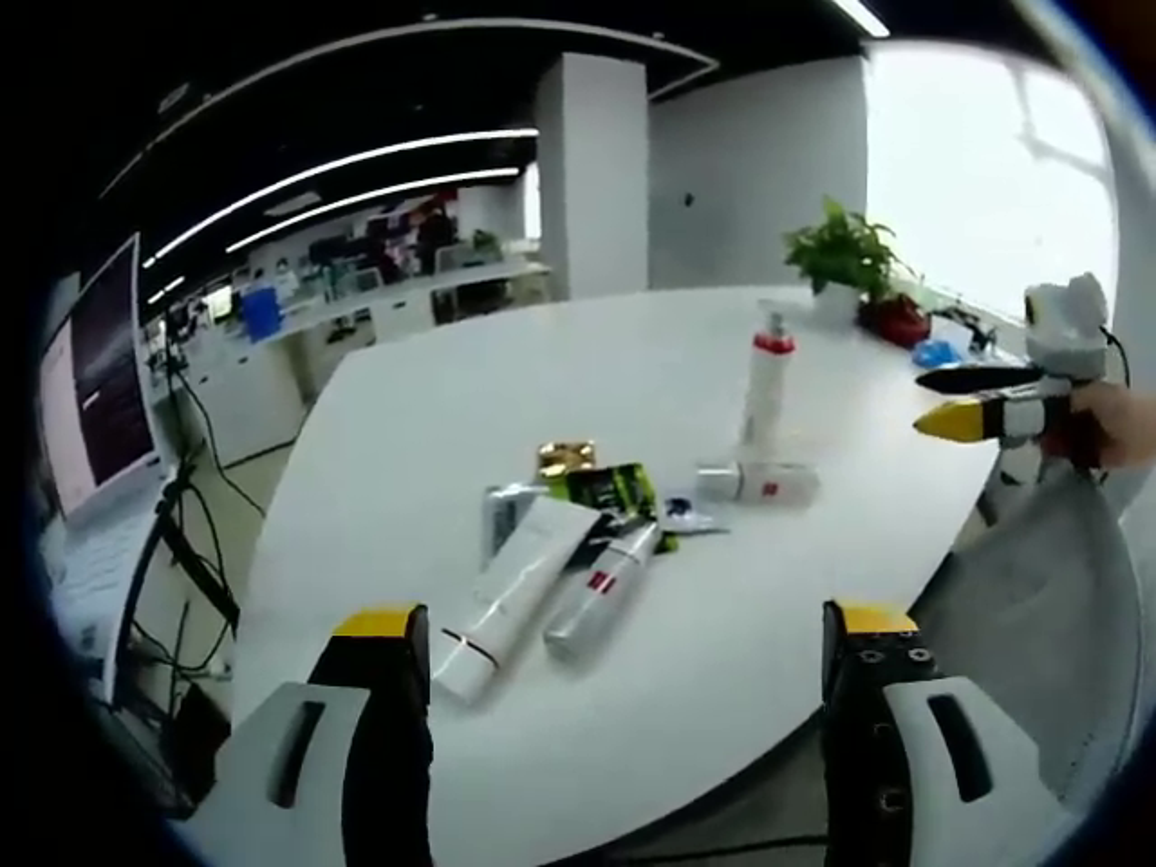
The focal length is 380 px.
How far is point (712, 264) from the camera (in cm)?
292.5
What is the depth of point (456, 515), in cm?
33.8
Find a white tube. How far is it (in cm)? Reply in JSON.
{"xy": [519, 577], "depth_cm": 24.7}
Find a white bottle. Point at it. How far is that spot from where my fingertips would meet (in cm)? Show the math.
Where the fingertips would meet: at (607, 593), depth ≈ 12.4 cm
White bottle: at (591, 605), depth ≈ 22.5 cm
Forward = object depth − fingertip depth = 22.5 − 12.4 = 10.1 cm
Right of the fingertips ≈ -1.2 cm
Down from the fingertips ≈ 5.0 cm
Total distance = √(forward² + right² + down²) = √(10.1² + (-1.2)² + 5.0²) = 11.3 cm
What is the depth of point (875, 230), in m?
0.777
